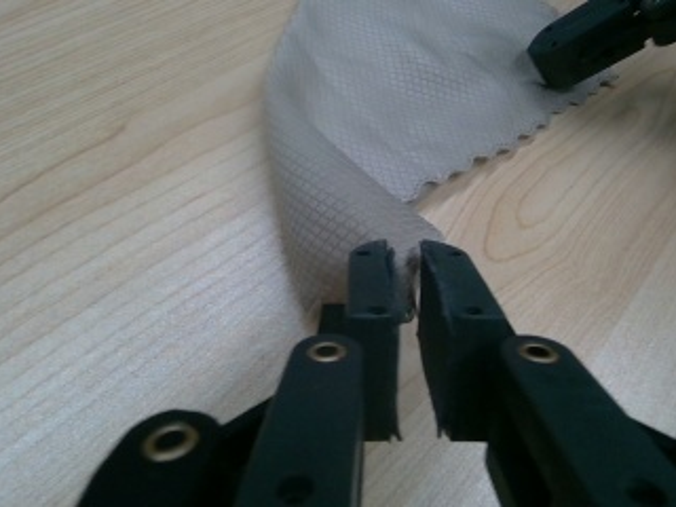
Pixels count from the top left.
Of the point at 634,119 and the point at 241,309, the more remote from the camera is the point at 634,119.
Measured from the camera, the point at 237,153 sits behind the point at 374,385 by 97 mm.
The 3D distance between the point at 241,309 and the point at 77,476 comes to 58 mm.
The camera's distance to the point at 484,235 is greater than its distance to the point at 77,476 by 50 mm.
